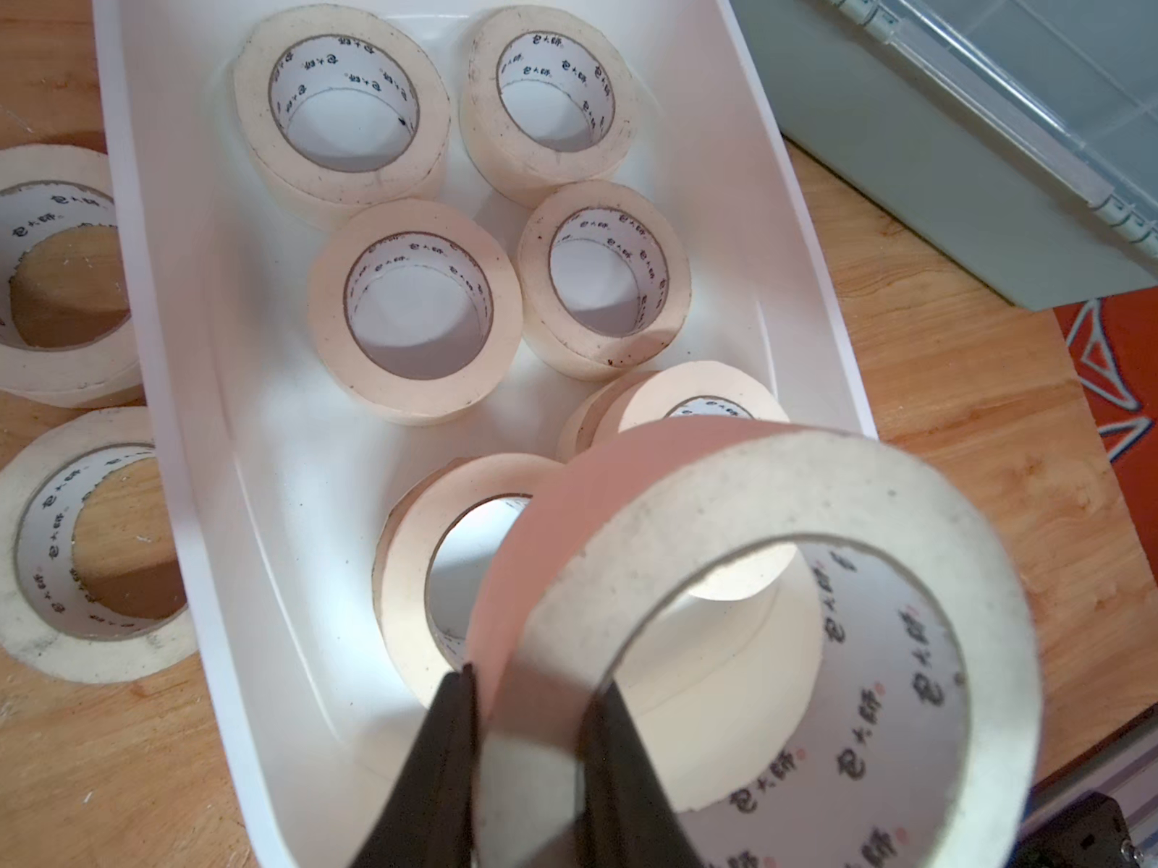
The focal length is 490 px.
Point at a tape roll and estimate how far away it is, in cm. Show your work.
Location: (98, 646)
Endpoints: (44, 434), (96, 682)
Apparent span = sqrt((96 - 44)^2 + (682 - 434)^2) = 253 px
Physical span: about 10.4 cm
Depth = focal length * physical span / apparent span = 490 * 10.4 / 253 = 20.1 cm
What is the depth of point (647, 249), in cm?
31.2
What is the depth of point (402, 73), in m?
0.282
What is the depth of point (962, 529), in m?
0.083
